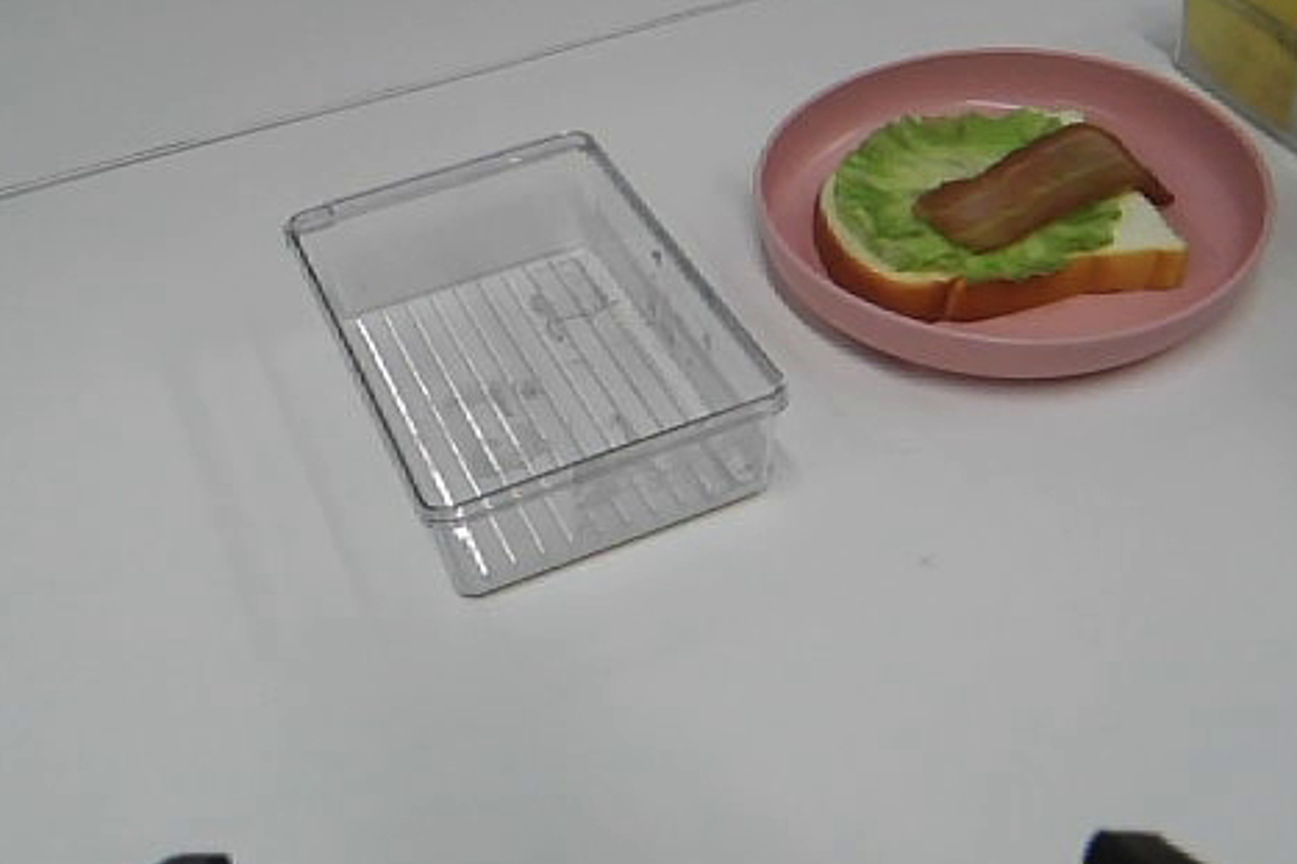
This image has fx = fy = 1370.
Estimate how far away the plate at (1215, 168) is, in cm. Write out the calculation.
Physical size ~ 20.4 cm
Opposite edges: (759, 212), (1270, 212)
Apparent size = 1270 - 759 = 511 px
Distance = focal length * physical size / apparent size = 1370 * 20.4 / 511 = 54.7 cm
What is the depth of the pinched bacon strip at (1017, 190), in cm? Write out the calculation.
Physical size ~ 9.1 cm
Opposite edges: (922, 216), (1134, 159)
Apparent size = sqrt((1134 - 922)**2 + (216 - 159)**2) = 220 px
Distance = focal length * physical size / apparent size = 1370 * 9.1 / 220 = 56.7 cm
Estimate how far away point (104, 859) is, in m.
0.41
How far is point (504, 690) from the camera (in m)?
0.45
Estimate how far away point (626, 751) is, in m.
0.43
